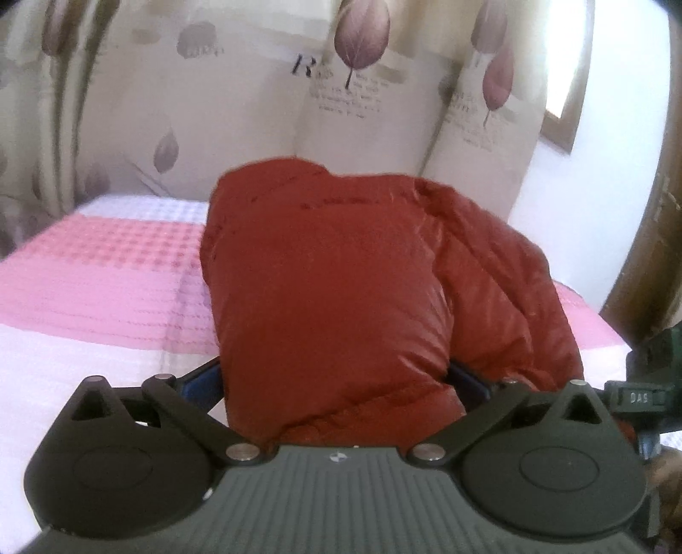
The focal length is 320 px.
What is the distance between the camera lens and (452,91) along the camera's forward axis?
0.456m

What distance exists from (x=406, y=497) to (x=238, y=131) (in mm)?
550

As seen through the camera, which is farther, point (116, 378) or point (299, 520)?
point (116, 378)

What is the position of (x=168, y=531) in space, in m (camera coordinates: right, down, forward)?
(-0.027, 0.040, 0.034)

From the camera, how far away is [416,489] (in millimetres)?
49

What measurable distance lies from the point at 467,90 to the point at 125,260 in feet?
1.956

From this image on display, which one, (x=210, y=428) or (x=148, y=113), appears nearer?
(x=210, y=428)

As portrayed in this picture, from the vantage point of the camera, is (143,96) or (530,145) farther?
(530,145)

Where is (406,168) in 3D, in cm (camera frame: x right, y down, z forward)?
(12.3, -20.7, 53.6)

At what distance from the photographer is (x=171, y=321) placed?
0.293 metres

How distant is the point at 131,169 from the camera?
47.7 centimetres

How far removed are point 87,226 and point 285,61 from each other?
17.03 inches

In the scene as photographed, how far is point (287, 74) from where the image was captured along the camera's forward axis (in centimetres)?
43.0

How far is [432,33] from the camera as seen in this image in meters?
0.385

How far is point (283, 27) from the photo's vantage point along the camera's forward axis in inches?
15.09

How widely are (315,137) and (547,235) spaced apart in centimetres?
60.8

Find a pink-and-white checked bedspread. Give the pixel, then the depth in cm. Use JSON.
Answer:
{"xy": [98, 281], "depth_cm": 31.0}

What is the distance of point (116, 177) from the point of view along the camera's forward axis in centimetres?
47.5
